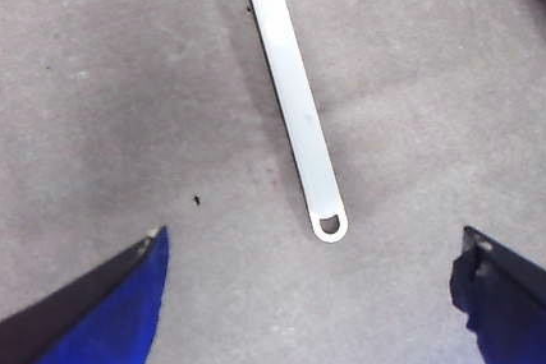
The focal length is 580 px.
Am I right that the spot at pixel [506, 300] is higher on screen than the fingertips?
no
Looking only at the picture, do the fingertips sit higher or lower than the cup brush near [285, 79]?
lower
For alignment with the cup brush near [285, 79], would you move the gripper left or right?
left
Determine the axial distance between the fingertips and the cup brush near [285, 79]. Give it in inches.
8.1 in
